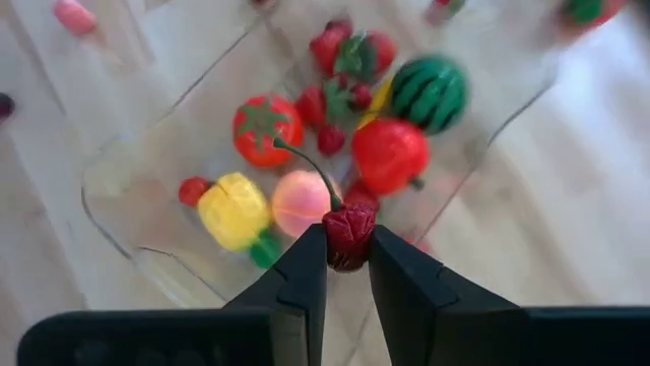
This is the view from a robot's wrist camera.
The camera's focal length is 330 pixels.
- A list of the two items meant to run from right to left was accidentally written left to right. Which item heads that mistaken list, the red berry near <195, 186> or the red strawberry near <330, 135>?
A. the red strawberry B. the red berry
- B
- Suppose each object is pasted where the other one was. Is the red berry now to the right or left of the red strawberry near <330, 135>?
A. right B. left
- A
